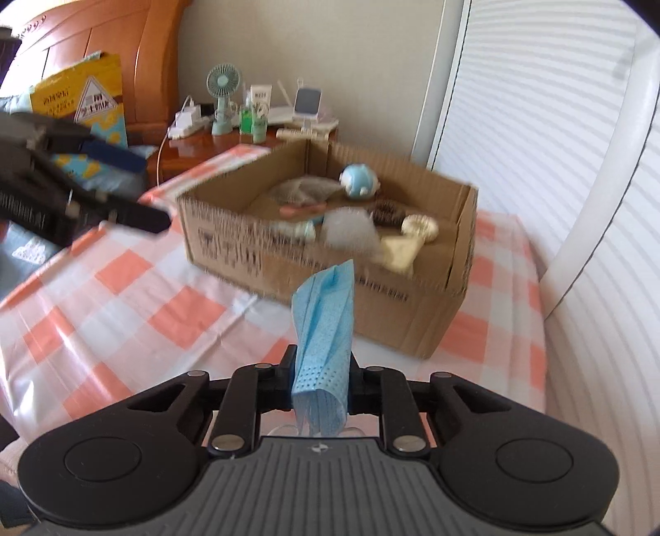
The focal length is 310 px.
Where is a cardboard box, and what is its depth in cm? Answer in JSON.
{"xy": [390, 302], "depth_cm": 21.3}
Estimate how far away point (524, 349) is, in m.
0.25
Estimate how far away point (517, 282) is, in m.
0.33
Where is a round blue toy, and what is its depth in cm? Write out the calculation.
Pixel: (361, 183)
Edge pixels: (350, 165), (369, 198)
Size in the image = sqrt((369 - 350)**2 + (198 - 165)**2) = 38 px
Actual size ~ 5.0 cm
Distance from the camera = focal length * actual size / size in the image = 310 * 5.0 / 38 = 40.8 cm
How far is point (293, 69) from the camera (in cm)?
82.1
